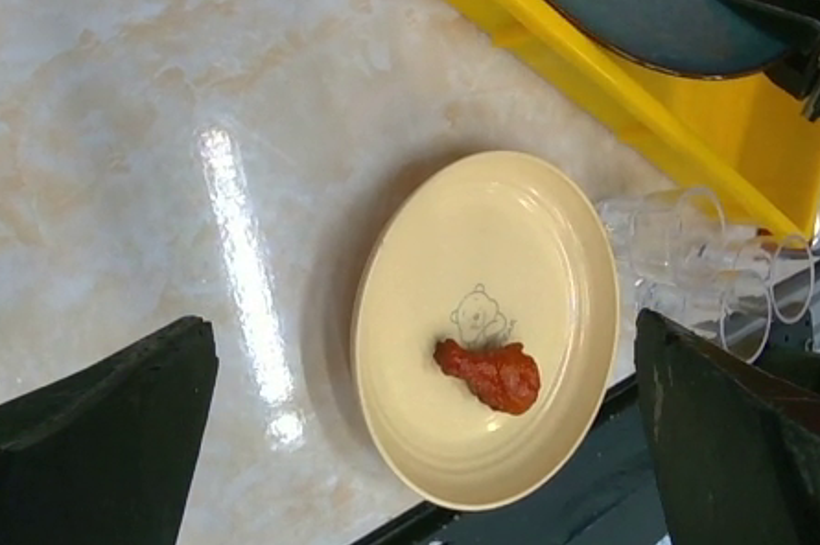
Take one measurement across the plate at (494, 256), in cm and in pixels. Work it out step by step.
True size ≈ 19.6 cm
Opposite edges: (485, 153), (485, 507)
Apparent size = 507 - 153 = 354 px
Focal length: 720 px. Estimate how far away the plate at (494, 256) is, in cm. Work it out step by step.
Distance = focal length × true size / apparent size = 720 × 19.6 / 354 = 39.9 cm
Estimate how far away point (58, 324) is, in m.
0.288
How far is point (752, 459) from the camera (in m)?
0.094
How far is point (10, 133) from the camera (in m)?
0.275
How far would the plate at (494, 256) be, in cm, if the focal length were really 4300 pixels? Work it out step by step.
Distance = focal length × true size / apparent size = 4300 × 19.6 / 354 = 238.1 cm
